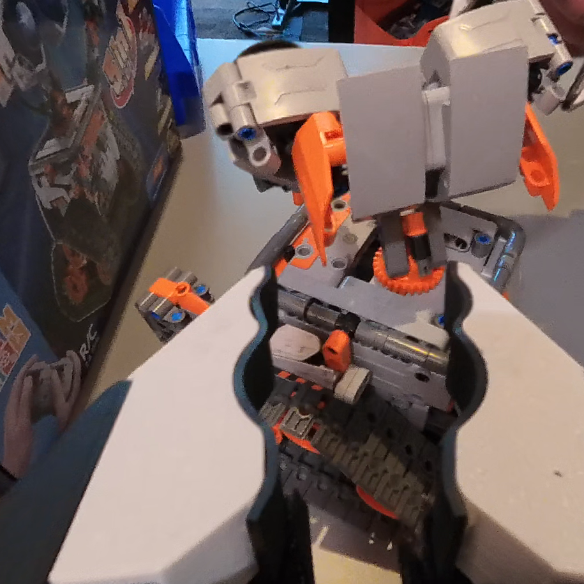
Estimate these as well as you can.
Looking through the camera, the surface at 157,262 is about 0.380 meters away.
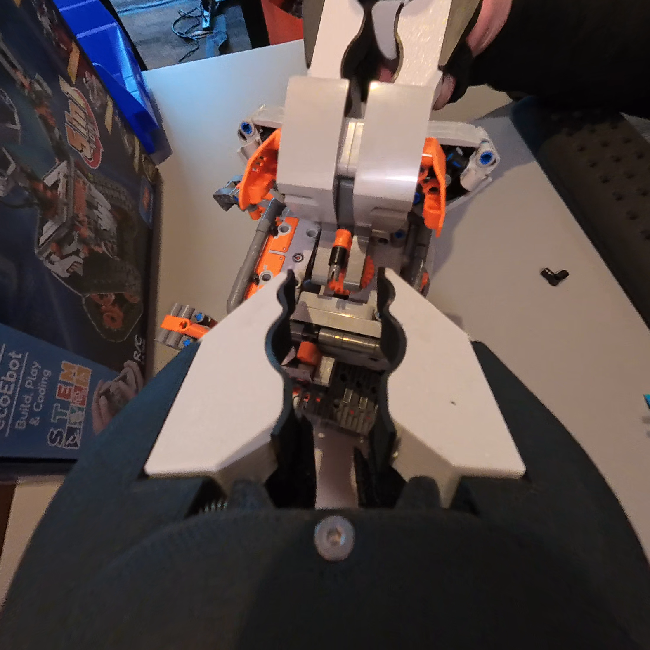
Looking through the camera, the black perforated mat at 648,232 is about 0.263 meters away.
